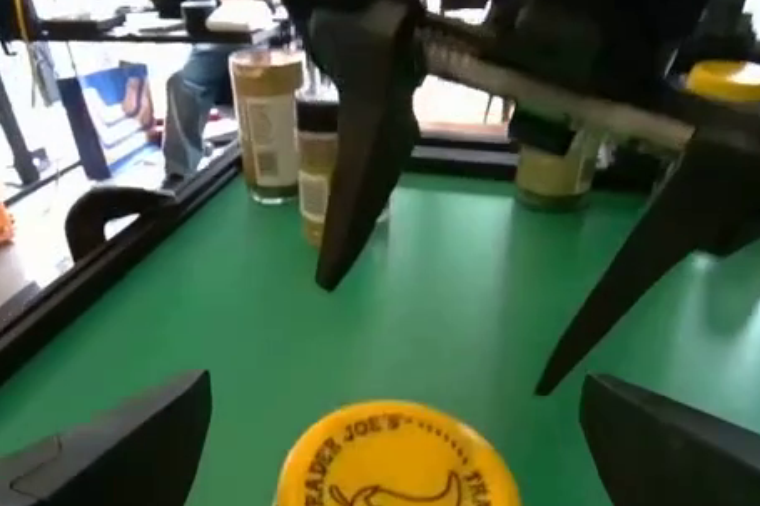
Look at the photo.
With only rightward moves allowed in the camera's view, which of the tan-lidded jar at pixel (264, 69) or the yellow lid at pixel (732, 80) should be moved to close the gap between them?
The tan-lidded jar
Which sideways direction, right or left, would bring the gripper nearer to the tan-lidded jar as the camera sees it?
Left
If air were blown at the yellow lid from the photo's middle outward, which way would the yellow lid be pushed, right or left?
Right
